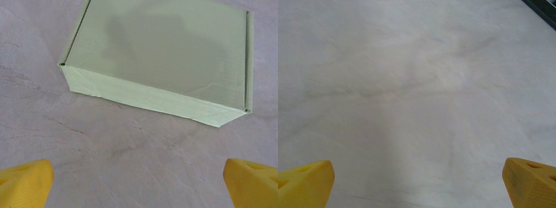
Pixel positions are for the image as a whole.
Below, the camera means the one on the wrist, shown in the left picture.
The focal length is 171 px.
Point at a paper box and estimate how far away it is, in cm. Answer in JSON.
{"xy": [160, 60], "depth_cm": 13.3}
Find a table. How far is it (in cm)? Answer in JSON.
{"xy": [109, 147], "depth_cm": 14.9}
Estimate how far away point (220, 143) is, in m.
0.163
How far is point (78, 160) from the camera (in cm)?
14.3
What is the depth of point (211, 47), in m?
0.142
